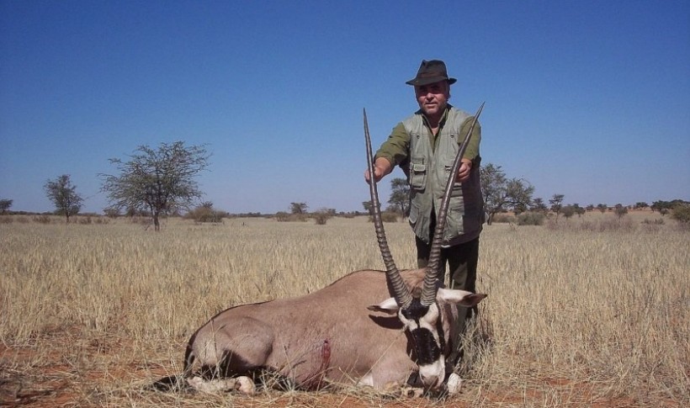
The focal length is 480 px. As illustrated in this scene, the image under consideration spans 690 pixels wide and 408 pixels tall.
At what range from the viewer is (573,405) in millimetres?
3371

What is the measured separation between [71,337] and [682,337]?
240 inches

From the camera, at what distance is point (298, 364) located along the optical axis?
145 inches

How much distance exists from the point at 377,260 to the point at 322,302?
568cm

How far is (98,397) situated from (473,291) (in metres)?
3.44

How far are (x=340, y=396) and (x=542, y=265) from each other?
617 cm

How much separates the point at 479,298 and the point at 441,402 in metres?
0.83

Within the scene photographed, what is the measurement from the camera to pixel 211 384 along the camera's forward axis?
3443 mm

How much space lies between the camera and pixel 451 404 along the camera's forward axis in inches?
138

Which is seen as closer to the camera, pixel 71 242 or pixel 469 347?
pixel 469 347

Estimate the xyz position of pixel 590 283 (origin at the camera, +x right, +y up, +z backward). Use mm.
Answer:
(3503, -1130, -6836)

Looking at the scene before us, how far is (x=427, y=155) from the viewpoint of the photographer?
449 centimetres

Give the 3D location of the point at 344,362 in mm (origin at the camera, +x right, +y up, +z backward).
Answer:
(-3, -1262, -3797)

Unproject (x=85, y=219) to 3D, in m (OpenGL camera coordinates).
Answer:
(-24.39, -1.42, -44.97)

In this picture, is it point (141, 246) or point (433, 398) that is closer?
point (433, 398)

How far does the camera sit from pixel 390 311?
3.72m

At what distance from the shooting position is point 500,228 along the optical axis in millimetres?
29453

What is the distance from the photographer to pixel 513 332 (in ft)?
16.0

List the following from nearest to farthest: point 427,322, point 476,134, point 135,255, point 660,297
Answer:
point 427,322, point 476,134, point 660,297, point 135,255

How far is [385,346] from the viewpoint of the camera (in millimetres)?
3818

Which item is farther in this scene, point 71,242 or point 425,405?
point 71,242

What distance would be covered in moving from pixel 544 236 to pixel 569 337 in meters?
14.6

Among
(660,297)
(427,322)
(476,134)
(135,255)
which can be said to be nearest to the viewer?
(427,322)
